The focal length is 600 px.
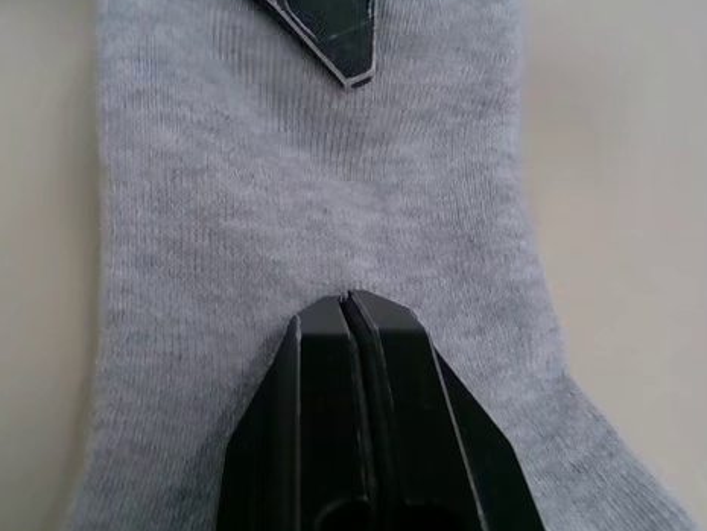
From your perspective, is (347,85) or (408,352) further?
(347,85)

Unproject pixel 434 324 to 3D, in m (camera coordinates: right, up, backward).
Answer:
(0.013, -0.010, -0.099)

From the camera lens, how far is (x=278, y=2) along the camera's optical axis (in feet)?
0.389

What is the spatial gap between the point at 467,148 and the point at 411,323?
5.3cm

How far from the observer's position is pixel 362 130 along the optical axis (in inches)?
4.51

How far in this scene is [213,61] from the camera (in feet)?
0.366

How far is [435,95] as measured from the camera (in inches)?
4.76

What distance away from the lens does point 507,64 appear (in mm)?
129

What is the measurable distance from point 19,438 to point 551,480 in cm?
7.6

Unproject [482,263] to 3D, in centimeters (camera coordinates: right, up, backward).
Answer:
(2.3, 0.0, -10.7)

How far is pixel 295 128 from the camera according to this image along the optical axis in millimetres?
112

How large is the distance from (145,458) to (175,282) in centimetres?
2.6

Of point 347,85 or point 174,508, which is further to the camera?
point 347,85

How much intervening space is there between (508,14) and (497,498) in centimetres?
11.0

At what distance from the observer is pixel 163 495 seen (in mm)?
74

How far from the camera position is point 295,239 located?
9.9 cm

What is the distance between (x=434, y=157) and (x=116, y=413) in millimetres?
73

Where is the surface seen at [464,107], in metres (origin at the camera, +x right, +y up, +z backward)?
(0.022, 0.031, -0.121)

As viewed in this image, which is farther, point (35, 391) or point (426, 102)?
point (426, 102)

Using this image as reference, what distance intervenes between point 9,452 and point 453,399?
0.060 m

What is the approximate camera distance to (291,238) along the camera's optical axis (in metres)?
0.099
